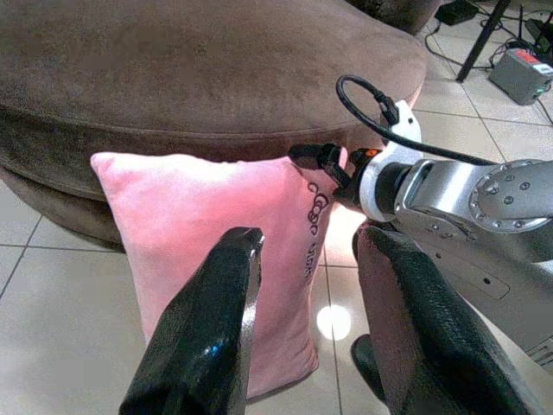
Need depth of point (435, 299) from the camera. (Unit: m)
approximately 0.064 m
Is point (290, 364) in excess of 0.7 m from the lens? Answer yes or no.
no
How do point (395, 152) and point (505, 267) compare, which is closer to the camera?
point (505, 267)
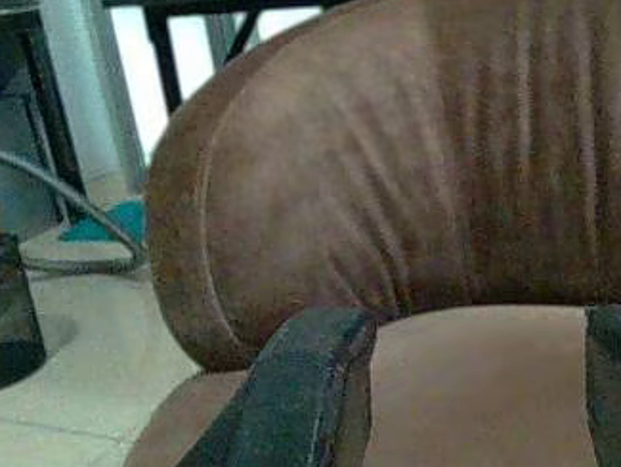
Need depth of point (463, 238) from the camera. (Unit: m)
approximately 0.797 m
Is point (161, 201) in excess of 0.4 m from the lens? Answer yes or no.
yes
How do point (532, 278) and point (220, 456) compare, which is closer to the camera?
point (220, 456)
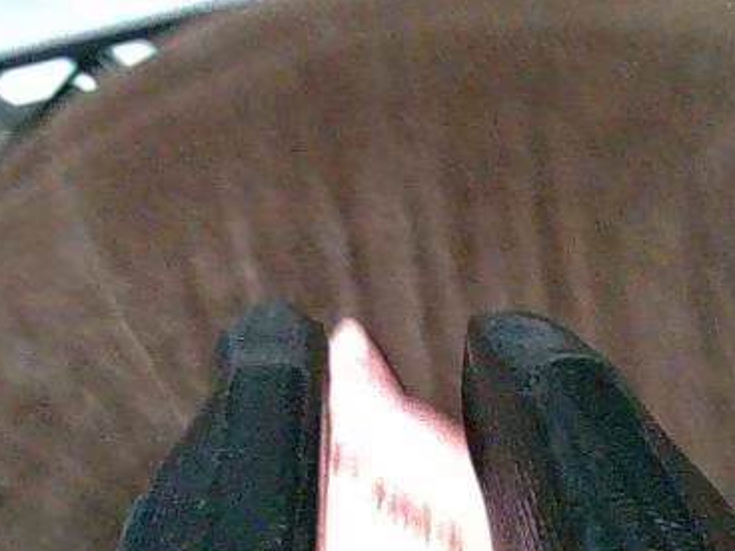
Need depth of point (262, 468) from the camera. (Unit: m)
approximately 0.064 m
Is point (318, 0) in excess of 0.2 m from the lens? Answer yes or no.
yes
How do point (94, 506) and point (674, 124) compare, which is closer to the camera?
point (674, 124)
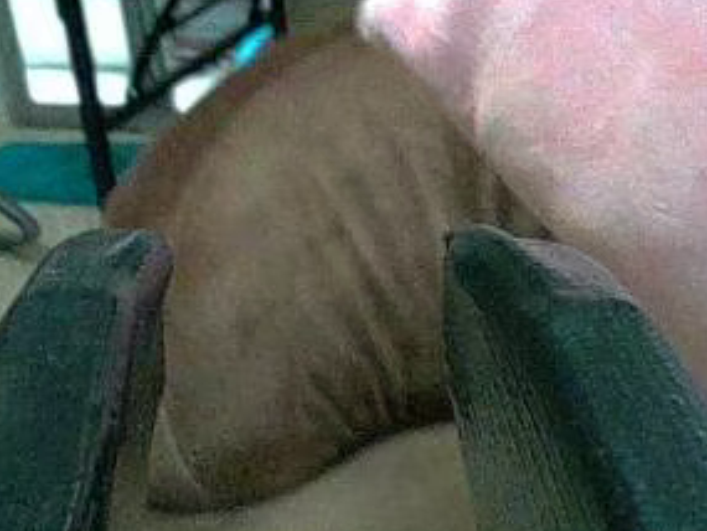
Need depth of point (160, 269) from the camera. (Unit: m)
approximately 0.089 m
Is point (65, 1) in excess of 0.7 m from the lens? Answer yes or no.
yes
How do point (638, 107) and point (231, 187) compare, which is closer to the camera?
point (638, 107)
